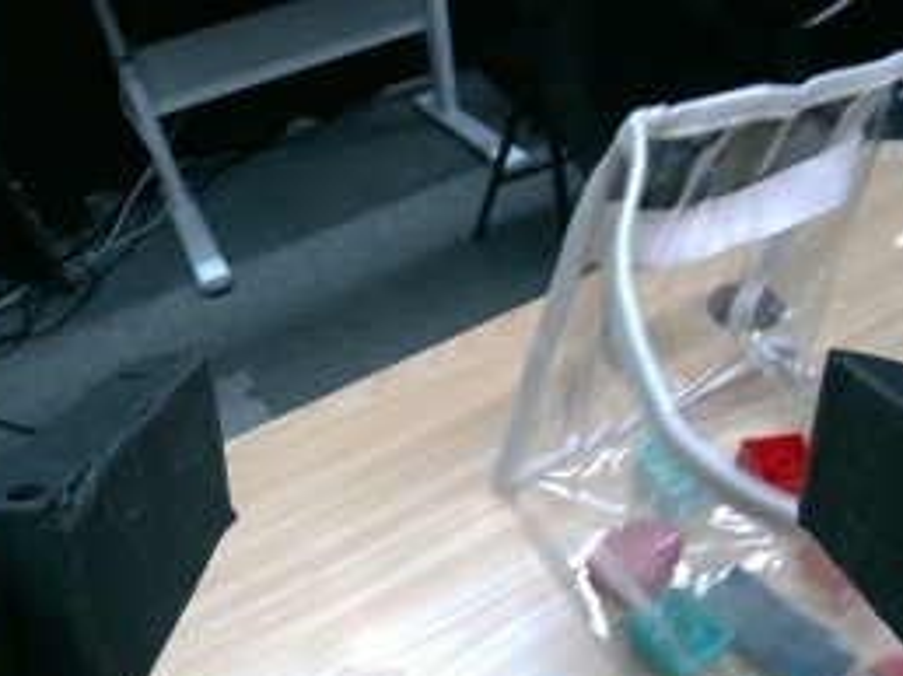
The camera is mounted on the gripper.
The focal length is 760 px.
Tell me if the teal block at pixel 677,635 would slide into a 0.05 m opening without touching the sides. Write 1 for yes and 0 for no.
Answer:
1
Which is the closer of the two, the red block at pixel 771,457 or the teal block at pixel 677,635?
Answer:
the teal block
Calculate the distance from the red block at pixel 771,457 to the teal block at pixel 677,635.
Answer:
around 0.108 m
